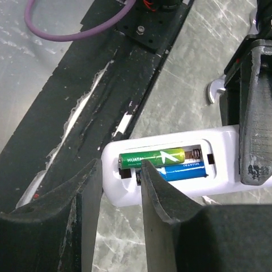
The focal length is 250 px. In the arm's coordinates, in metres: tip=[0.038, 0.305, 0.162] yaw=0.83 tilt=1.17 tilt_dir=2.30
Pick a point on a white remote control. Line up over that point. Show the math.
White remote control: at (225, 170)
Where the gripper would land: (117, 168)
Gap right in the image ≈ 0.066 m
Gap up in the image ≈ -0.002 m
Image right, in the arm's axes = (cos(yaw), sin(yaw)) = (cos(0.83), sin(0.83)) = (0.675, 0.738)
Image up, in the arm's axes = (-sin(yaw), cos(yaw)) = (-0.738, 0.675)
Move = gap right × image right + gap up × image up = 0.066 × (0.675, 0.738) + (-0.002) × (-0.738, 0.675) = (0.046, 0.047) m
New position = tip + move = (0.038, 0.305) + (0.046, 0.047) = (0.084, 0.352) m
Distance to move = √(0.046² + 0.047²) = 0.066 m
Lined up to begin with (within 0.02 m)? 0.066 ≥ 0.02, so no
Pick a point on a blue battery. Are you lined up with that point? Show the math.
Blue battery: at (185, 170)
Where the gripper would land: (117, 168)
Gap right in the image ≈ 0.042 m
Gap up in the image ≈ -0.002 m
Image right, in the arm's axes = (cos(yaw), sin(yaw)) = (cos(0.83), sin(0.83)) = (0.675, 0.738)
Image up, in the arm's axes = (-sin(yaw), cos(yaw)) = (-0.738, 0.675)
Move = gap right × image right + gap up × image up = 0.042 × (0.675, 0.738) + (-0.002) × (-0.738, 0.675) = (0.030, 0.030) m
New position = tip + move = (0.038, 0.305) + (0.030, 0.030) = (0.068, 0.335) m
Distance to move = √(0.030² + 0.030²) = 0.042 m
Lined up (within 0.02 m)? 0.042 ≥ 0.02, so no
